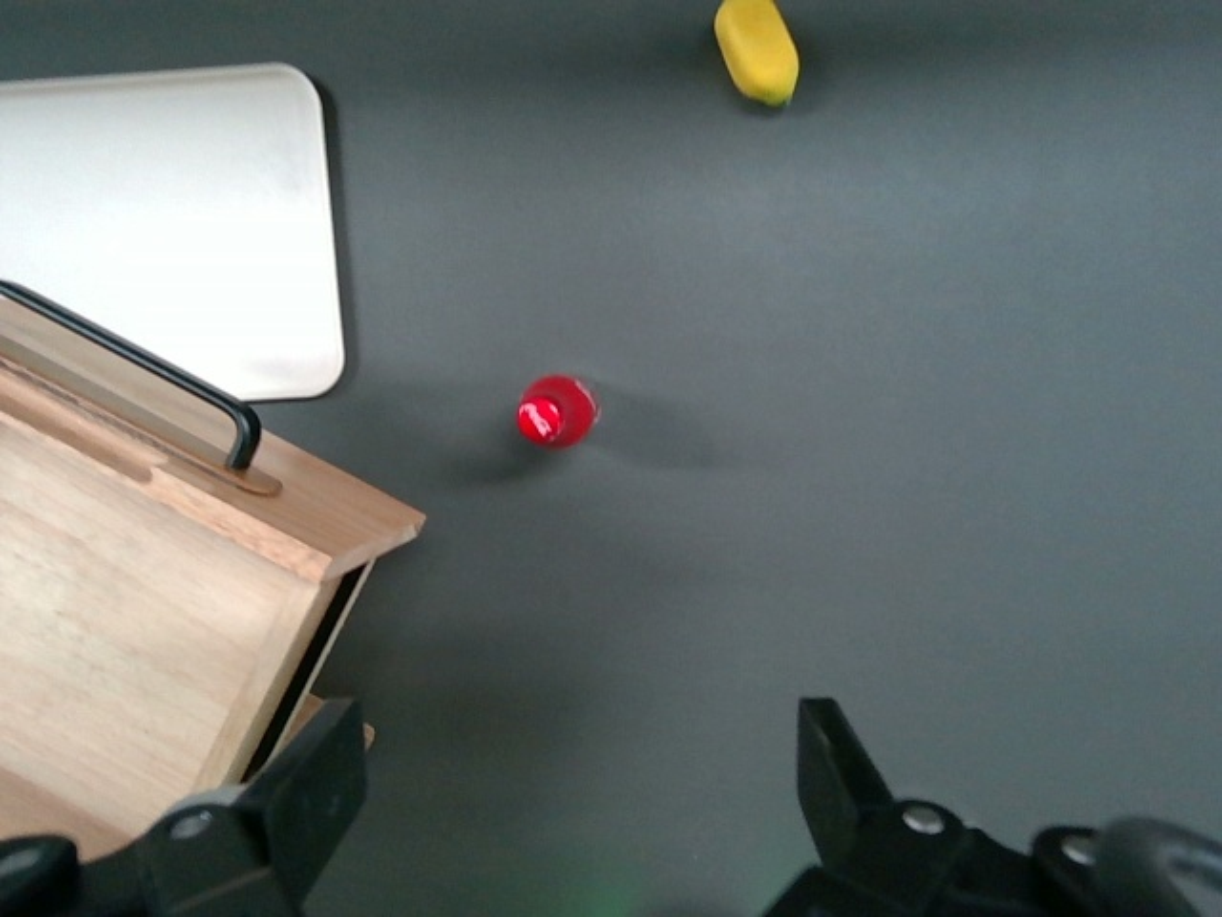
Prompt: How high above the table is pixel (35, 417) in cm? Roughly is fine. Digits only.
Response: 30

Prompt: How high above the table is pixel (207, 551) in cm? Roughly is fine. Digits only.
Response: 21

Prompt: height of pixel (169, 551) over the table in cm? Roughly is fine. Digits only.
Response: 21

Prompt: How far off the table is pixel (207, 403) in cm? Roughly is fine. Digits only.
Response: 27

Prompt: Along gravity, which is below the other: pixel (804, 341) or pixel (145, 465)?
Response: pixel (804, 341)

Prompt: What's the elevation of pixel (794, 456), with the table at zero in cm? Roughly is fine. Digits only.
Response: 0

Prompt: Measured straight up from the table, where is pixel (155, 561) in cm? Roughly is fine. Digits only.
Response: 21

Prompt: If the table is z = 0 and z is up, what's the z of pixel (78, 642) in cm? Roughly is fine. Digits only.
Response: 21

